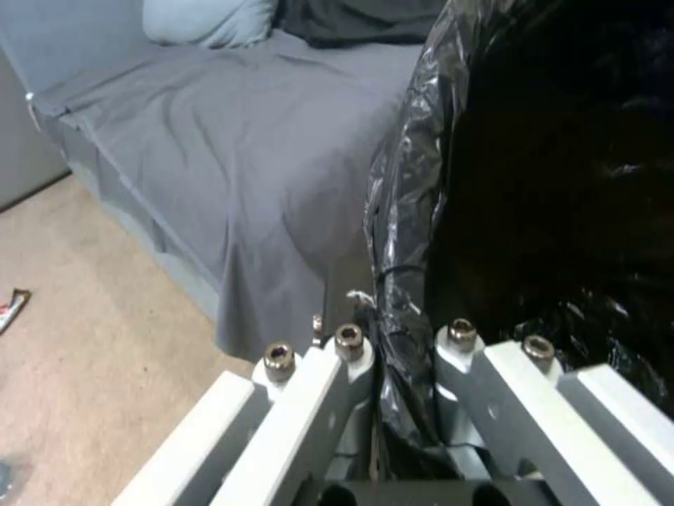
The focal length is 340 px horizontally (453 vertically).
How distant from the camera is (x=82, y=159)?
2.581 feet

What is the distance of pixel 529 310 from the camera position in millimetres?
219

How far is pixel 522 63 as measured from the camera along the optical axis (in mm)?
150

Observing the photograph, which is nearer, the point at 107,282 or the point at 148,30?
the point at 107,282

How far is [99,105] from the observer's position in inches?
30.01

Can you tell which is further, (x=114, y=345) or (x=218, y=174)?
(x=114, y=345)

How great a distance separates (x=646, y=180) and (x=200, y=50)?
3.417 ft

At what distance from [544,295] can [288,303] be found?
0.29 m

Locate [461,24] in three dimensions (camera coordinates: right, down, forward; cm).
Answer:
(4.2, -5.9, 11.5)

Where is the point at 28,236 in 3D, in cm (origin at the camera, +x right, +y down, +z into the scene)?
(-105.0, -6.1, 116.5)

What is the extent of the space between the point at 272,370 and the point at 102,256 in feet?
3.69

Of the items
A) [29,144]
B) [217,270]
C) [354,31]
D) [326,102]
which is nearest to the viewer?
[217,270]

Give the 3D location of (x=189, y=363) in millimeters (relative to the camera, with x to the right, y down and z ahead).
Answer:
(-288, 152, 673)

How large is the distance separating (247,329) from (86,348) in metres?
0.56

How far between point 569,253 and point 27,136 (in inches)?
69.49

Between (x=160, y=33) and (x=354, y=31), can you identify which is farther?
(x=160, y=33)

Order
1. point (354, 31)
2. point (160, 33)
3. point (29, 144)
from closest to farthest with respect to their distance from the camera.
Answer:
point (354, 31) < point (160, 33) < point (29, 144)

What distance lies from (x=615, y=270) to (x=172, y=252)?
1.802 feet

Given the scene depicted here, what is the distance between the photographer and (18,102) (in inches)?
49.89

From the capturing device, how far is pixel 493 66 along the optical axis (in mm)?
143

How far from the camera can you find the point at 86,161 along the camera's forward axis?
0.76m

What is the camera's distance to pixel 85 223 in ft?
3.77

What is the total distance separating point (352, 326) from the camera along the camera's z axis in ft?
0.33
